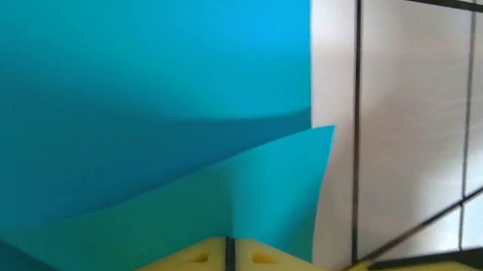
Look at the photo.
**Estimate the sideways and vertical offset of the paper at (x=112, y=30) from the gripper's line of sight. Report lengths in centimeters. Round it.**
2 cm left, then 5 cm up

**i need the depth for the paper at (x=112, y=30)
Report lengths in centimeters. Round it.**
8 cm

